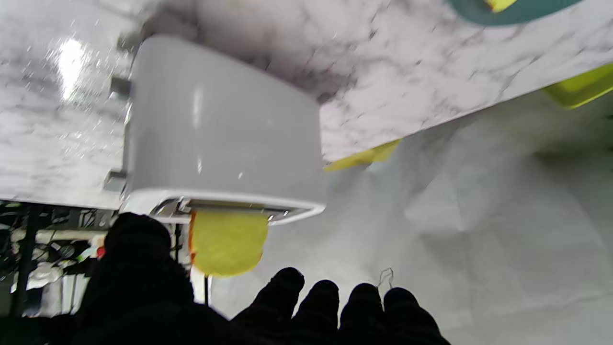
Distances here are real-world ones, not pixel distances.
Operator: need distance point (390, 88) to point (476, 207)
Round it. Say it as you would aloud.
Robot: Twenty inches.
Operator: need distance point (600, 86) to point (169, 211)
Round it. Say it as you would aloud.
Robot: Thirty-four inches.
Operator: need distance point (220, 133) to point (464, 214)
Round it. Say it as you would aloud.
Robot: Twenty-eight inches.
Operator: depth of point (476, 207)
Round it. Say it as you would aloud.
Robot: Twenty-seven inches.
Operator: Tell me the distance from the viewpoint to point (305, 123). Round it. Say it as you would aloud.
Robot: Thirteen inches.
Operator: what is distance of point (390, 88) to the camera
Round it. Say it as you would aloud.
Robot: Fifteen inches.
Operator: Please determine whether point (169, 211) is closer to the camera than point (600, 86). True or false?
Robot: True.
